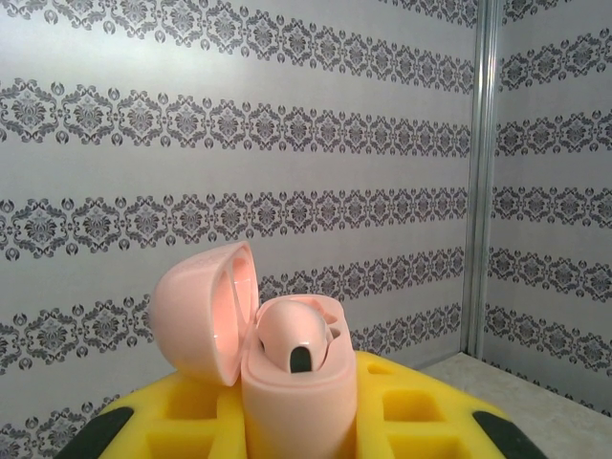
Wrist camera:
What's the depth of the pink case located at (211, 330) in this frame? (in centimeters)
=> 6 centimeters
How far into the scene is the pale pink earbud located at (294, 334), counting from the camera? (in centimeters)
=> 6 centimeters
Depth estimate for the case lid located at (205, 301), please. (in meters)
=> 0.06 meters
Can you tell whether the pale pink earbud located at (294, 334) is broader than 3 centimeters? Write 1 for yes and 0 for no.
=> 0
